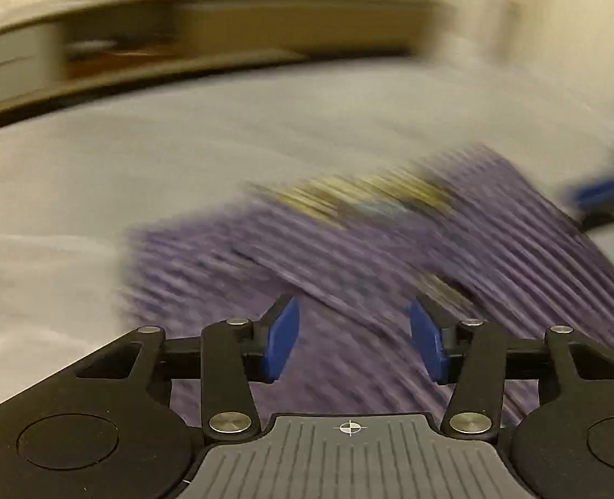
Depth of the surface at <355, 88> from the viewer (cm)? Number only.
50.3
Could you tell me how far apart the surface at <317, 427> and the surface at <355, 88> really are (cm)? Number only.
50.2
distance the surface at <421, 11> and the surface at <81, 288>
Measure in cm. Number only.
192.0
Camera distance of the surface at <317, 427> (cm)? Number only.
6.6
